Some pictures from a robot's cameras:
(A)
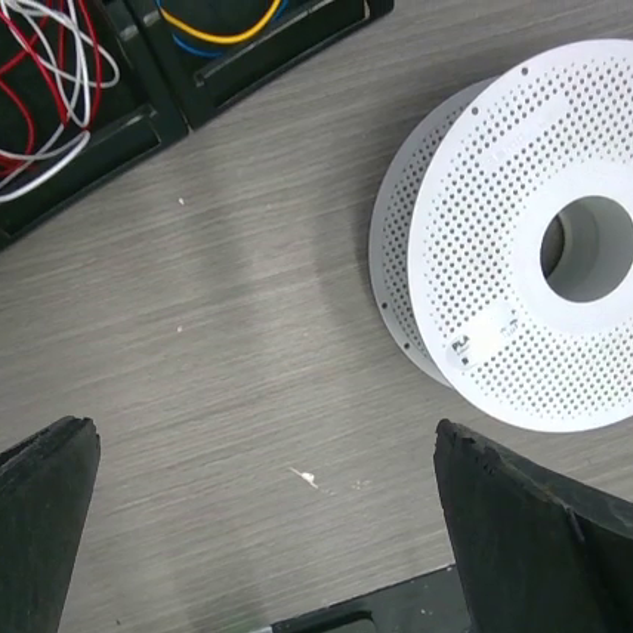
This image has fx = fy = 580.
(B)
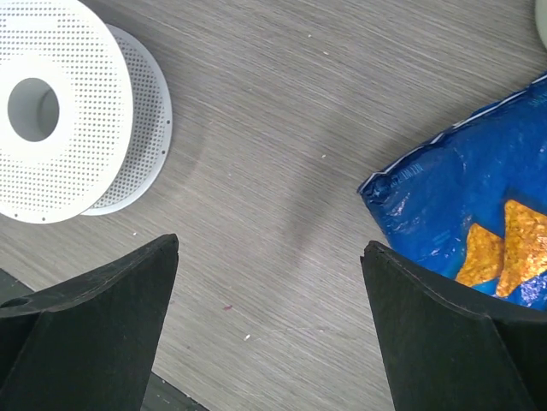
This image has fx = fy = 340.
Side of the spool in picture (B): left.
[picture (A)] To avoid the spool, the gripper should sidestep left.
